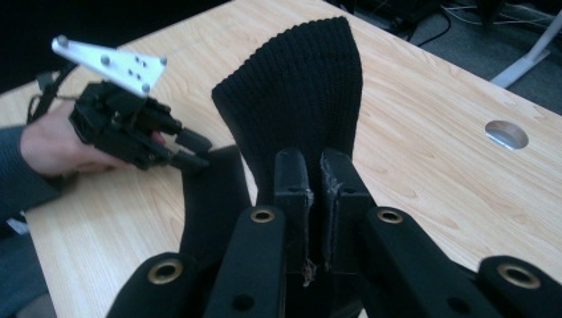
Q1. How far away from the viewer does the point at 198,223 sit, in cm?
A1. 30.9

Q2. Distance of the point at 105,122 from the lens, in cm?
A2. 26.8

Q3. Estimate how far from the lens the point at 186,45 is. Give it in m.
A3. 0.517

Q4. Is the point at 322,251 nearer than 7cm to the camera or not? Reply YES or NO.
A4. NO

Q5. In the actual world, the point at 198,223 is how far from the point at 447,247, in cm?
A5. 25.9

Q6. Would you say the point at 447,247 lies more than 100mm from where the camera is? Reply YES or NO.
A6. YES

